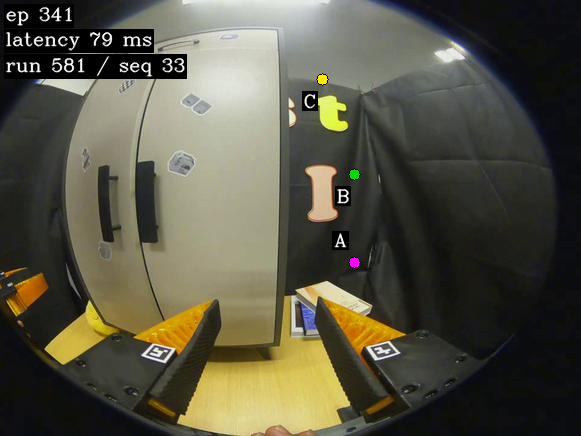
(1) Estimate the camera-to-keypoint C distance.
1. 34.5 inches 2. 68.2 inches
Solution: 1. 34.5 inches
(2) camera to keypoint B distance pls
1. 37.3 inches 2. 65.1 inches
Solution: 1. 37.3 inches
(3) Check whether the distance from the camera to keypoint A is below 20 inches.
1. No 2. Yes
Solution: 1. No
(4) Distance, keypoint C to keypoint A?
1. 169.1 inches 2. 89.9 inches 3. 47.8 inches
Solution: 3. 47.8 inches
